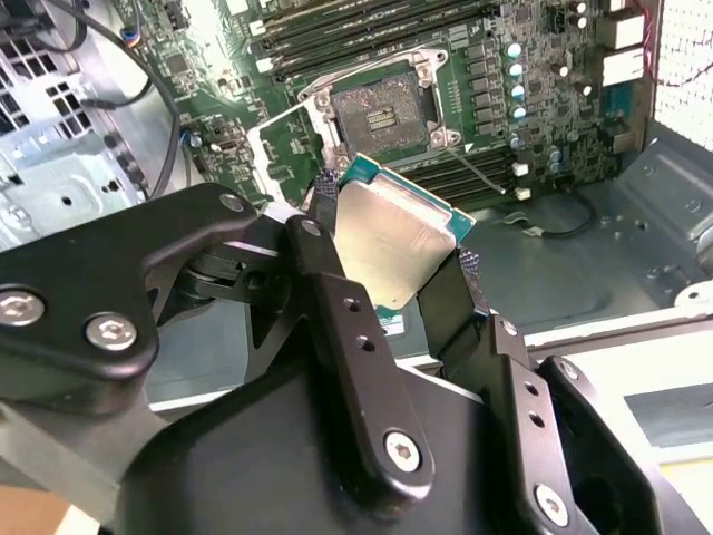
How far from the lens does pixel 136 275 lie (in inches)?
2.81

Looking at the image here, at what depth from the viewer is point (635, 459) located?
0.09 meters

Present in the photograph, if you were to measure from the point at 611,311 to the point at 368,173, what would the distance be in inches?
6.71

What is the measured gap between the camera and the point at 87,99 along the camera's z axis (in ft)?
1.03

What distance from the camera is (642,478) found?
84 mm

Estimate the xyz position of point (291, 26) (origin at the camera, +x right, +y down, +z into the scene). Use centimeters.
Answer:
(-4.0, -14.9, 27.4)

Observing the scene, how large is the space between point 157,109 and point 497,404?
1.068 ft

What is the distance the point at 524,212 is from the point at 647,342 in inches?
5.37

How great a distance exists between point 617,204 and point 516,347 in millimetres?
221

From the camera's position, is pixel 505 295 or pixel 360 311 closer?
pixel 360 311

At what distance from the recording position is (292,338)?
0.09 m

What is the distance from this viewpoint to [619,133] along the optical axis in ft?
0.96

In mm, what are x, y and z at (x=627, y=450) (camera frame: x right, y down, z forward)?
(56, 38, 90)

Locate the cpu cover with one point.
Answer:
[253, 155]

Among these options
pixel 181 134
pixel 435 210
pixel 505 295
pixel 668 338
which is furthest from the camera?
pixel 181 134

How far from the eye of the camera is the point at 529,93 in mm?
297

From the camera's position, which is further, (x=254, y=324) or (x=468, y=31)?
(x=468, y=31)

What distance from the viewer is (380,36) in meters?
0.28
